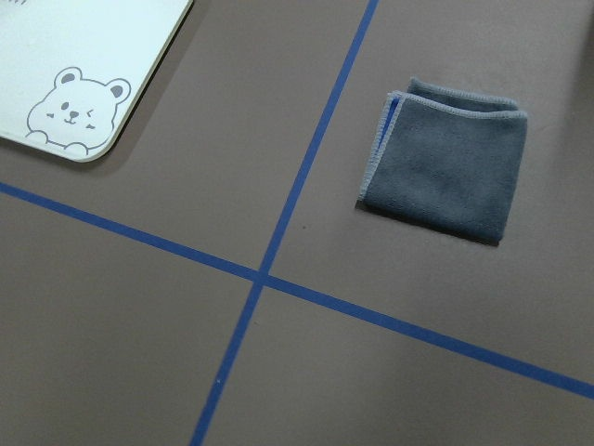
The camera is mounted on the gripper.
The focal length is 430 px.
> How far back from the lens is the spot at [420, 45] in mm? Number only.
419
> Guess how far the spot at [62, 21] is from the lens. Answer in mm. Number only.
548
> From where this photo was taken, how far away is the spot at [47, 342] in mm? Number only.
424
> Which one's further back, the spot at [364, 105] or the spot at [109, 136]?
spot at [109, 136]
